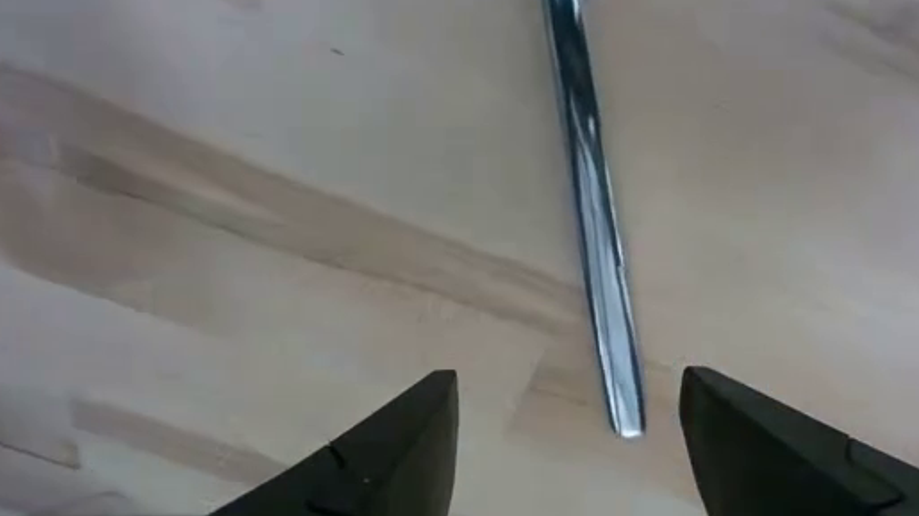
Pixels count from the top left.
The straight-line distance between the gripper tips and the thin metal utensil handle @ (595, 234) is 3.7 centimeters.
